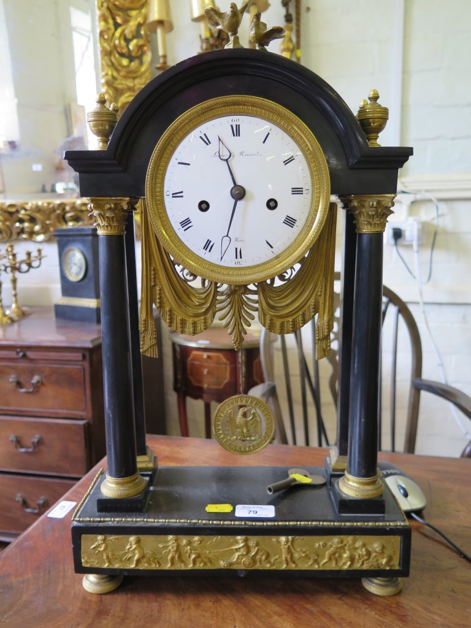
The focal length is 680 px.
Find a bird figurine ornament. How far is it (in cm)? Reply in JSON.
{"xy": [263, 32], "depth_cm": 62.3}
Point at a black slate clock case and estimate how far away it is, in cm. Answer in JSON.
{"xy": [118, 336], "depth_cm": 64.5}
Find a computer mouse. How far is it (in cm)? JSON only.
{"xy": [403, 488], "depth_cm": 72.5}
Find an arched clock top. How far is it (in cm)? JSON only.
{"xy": [235, 81], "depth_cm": 61.0}
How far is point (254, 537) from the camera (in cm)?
63.4
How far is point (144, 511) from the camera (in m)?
0.654
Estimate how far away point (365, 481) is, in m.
0.653
